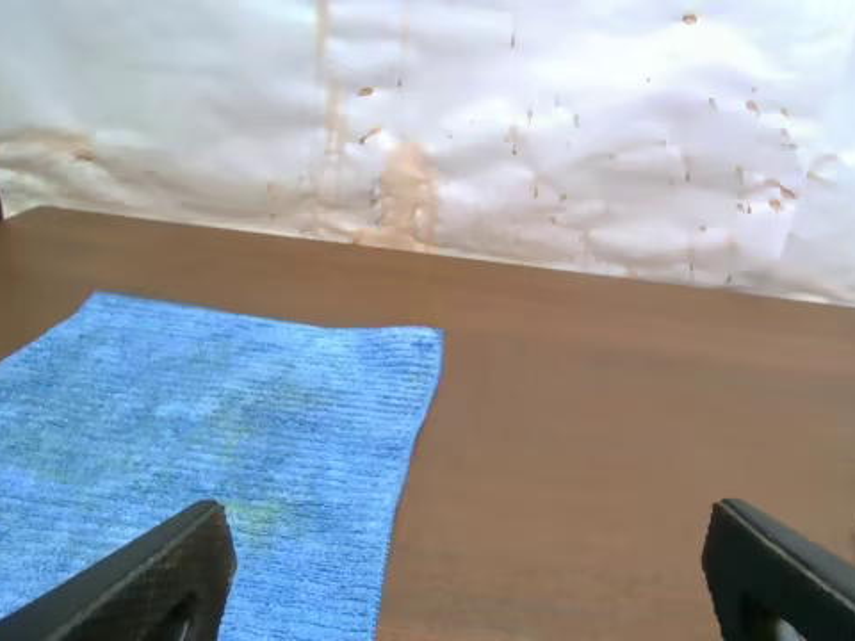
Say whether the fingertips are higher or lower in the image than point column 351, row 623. higher
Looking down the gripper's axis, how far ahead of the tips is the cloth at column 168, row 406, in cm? 22.2 centimeters
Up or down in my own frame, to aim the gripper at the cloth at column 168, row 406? down
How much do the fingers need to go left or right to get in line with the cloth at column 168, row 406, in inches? left 7.8 inches
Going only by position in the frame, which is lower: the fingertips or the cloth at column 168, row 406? the fingertips
